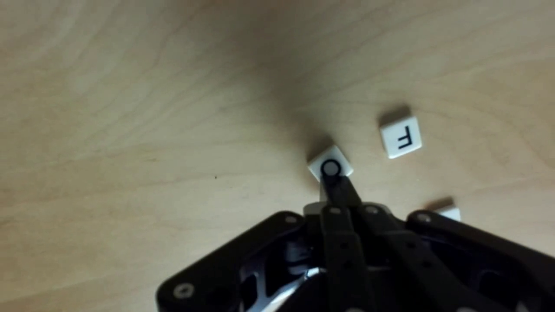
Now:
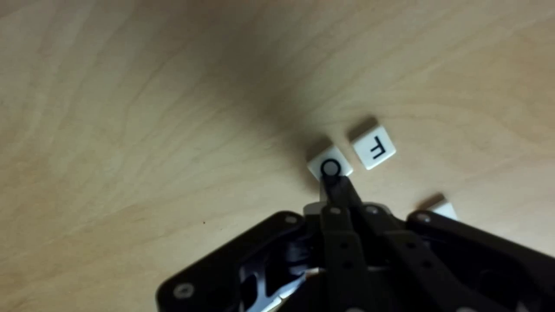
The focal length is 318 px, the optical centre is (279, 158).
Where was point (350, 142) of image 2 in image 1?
[379, 127]
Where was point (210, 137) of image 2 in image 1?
[244, 89]
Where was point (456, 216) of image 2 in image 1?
[460, 219]
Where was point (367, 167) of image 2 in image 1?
[390, 156]
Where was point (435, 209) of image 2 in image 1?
[441, 212]
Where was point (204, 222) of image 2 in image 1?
[215, 177]
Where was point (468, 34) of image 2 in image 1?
[519, 44]
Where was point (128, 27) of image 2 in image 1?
out of view
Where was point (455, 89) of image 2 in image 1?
[492, 96]
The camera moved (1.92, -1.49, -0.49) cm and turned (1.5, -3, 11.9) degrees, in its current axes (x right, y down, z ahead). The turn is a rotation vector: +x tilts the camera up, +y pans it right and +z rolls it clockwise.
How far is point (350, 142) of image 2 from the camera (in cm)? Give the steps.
Match in image 1: (379, 127)
Lens distortion: small
Without the rotation = (379, 127) rotated by (-1.5, 3, -11.9) degrees = (389, 113)
Shift in x = 389 − 350 = 39 px
Pixels from centre = 389 − 279 = 110 px
Depth = (focal length × move right − pixels from centre × move ahead) / shift = (318 × 1.92 − 110 × (-0.49)) / 39 = (610.56 − (-53.9)) / 39 = 664.46 / 39 = 17.0 cm
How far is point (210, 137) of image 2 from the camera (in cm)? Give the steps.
Match in image 1: (244, 89)
Lens distortion: small
Without the rotation = (244, 89) rotated by (-1.5, 3, -11.9) degrees = (248, 105)
Shift in x = 248 − 210 = 38 px
Pixels from centre = 248 − 279 = -31 px
Depth = (focal length × move right − pixels from centre × move ahead) / shift = (318 × 1.92 − (-31) × (-0.49)) / 38 = (610.56 − 15.19) / 38 = 595.37 / 38 = 15.7 cm
